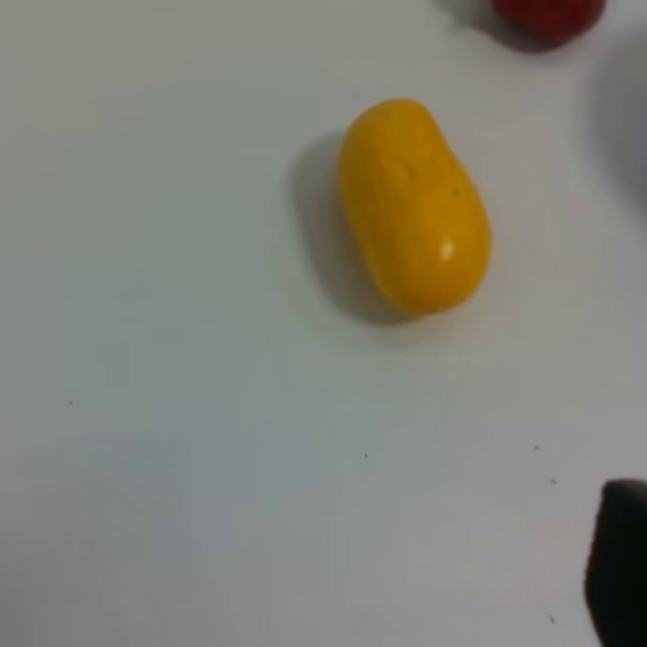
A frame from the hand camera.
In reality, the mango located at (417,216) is 2.3 in wide.
